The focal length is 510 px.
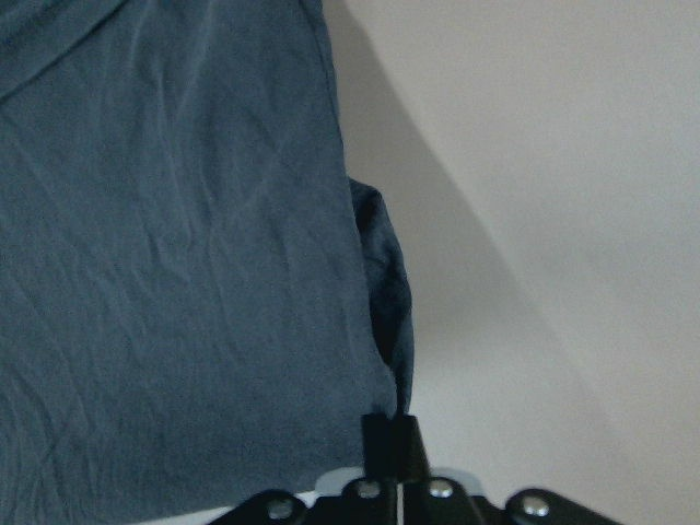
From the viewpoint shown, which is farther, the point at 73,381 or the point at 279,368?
the point at 73,381

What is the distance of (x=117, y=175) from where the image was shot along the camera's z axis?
0.745 feet

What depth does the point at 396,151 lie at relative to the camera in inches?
9.37

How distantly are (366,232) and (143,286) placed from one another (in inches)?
4.17

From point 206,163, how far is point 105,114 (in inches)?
2.38

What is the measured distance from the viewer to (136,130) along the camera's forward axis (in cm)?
22.4

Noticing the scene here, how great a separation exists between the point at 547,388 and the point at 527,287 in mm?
43

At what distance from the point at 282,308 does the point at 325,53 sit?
0.337ft

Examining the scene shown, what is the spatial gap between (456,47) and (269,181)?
11.1 centimetres

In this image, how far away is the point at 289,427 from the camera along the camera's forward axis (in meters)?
0.201

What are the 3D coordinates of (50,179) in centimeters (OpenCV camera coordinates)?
(-14.0, -3.8, 23.6)

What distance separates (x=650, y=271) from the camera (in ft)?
0.677

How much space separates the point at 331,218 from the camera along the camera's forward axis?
190 mm

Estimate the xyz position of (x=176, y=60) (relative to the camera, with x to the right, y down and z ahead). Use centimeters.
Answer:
(-7.5, -8.5, 21.6)

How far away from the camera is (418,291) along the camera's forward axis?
228mm

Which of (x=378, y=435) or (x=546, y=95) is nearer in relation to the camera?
(x=378, y=435)

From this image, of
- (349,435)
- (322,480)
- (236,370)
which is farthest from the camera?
(236,370)

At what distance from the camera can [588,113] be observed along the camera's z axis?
0.218 metres

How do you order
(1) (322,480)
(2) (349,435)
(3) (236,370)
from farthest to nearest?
(3) (236,370)
(2) (349,435)
(1) (322,480)

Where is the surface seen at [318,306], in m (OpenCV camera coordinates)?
(-0.013, 0.018, 0.194)

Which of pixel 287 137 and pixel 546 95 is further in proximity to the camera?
pixel 546 95

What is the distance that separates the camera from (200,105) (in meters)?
0.207

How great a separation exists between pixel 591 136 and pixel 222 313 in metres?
0.174
